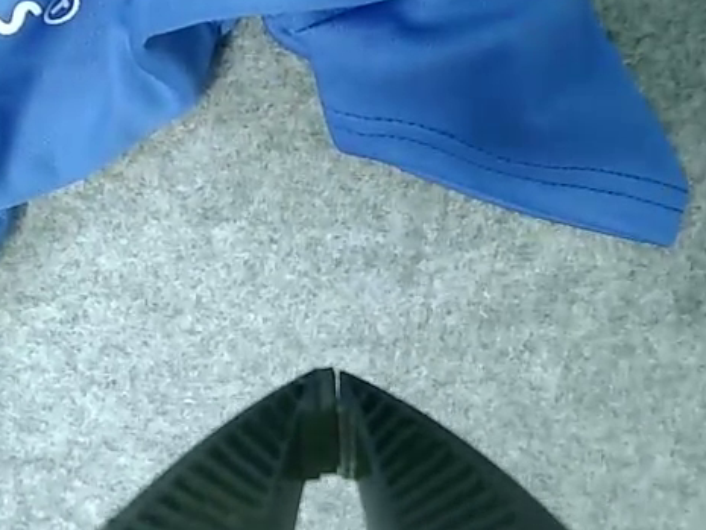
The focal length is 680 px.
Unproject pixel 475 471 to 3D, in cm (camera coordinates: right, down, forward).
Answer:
(1.9, 3.1, 10.3)

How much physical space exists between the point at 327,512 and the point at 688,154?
165mm

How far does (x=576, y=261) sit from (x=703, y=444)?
0.244ft

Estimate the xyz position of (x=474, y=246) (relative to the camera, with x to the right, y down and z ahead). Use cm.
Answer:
(3.7, -0.6, 20.8)

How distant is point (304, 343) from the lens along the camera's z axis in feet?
0.730

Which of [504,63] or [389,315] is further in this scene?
[389,315]

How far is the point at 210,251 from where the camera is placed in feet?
0.710

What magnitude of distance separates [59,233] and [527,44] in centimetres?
15.1

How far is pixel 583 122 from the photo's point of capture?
181 mm

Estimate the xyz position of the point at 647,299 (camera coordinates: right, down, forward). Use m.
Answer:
(0.090, 0.011, 0.208)

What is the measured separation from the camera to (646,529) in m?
0.225

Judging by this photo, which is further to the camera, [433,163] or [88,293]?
[88,293]

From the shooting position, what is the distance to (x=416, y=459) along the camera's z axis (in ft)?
0.353

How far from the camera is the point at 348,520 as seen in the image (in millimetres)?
239

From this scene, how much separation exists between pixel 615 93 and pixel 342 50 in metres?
0.075

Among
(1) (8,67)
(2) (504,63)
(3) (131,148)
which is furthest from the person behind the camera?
(3) (131,148)

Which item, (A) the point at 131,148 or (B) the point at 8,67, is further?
(A) the point at 131,148

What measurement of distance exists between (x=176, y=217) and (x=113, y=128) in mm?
33

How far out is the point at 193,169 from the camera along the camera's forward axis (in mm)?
210

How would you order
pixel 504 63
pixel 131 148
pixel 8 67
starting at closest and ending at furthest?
pixel 504 63 < pixel 8 67 < pixel 131 148

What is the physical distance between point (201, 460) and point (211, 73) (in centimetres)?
12.9

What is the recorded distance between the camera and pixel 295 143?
20.5cm

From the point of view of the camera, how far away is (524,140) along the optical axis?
18.2 centimetres
